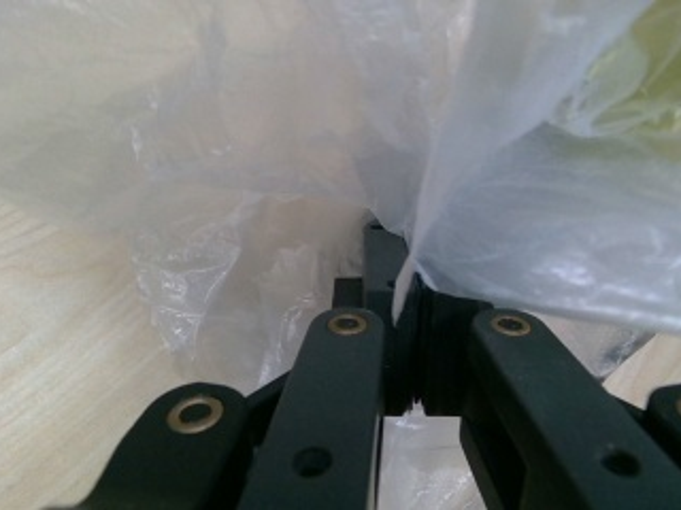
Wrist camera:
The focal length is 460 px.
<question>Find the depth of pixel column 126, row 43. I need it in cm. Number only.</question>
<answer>16.5</answer>
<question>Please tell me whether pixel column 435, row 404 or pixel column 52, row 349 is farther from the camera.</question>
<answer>pixel column 52, row 349</answer>
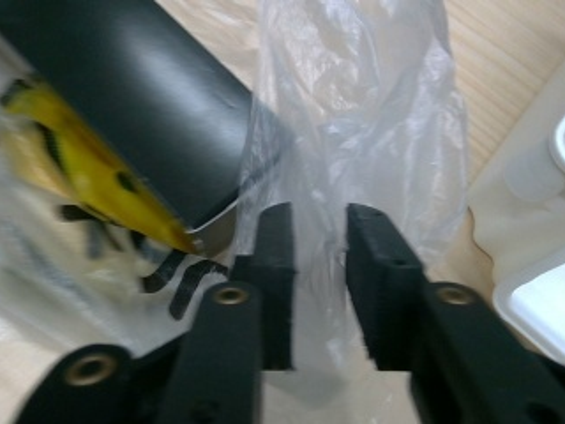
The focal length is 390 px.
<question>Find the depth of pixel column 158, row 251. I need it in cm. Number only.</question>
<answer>15.3</answer>
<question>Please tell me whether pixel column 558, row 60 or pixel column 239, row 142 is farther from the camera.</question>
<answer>pixel column 558, row 60</answer>
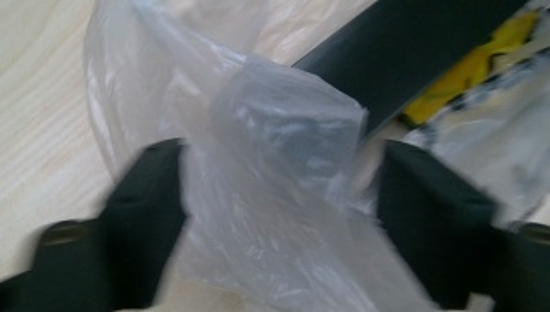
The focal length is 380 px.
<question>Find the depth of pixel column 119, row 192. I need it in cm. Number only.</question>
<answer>7.6</answer>
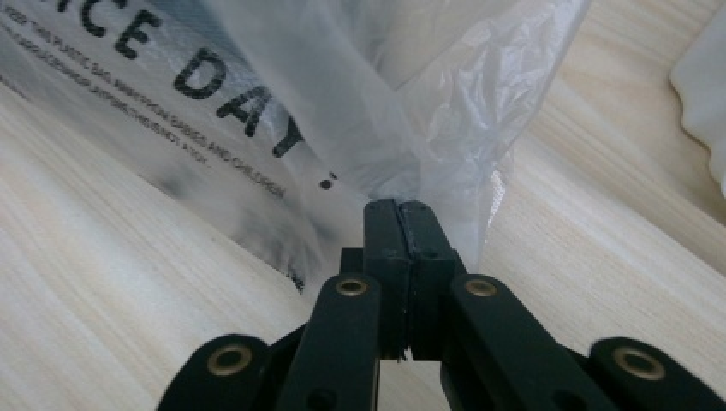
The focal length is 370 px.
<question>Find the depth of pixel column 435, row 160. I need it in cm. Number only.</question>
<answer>12.6</answer>
